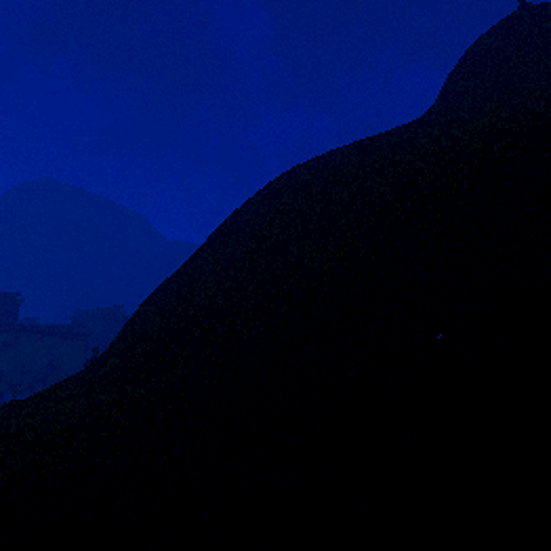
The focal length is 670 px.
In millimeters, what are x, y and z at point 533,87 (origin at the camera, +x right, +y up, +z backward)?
(10738, 7805, -27098)

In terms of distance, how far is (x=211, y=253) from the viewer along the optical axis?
24526 millimetres

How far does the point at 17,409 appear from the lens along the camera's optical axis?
68.7 ft

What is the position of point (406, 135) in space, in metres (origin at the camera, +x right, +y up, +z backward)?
(4.81, 5.09, -24.04)

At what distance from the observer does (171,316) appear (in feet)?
71.9

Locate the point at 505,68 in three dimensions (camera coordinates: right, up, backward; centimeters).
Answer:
(1066, 954, -2999)

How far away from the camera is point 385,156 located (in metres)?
22.2

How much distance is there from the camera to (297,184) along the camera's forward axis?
25.4 m

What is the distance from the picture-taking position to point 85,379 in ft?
71.9

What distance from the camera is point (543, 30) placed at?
30430 millimetres

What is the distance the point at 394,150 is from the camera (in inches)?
886

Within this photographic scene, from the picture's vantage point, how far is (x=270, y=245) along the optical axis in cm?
2192

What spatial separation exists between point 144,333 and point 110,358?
1.61 metres

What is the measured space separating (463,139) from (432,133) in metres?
3.47
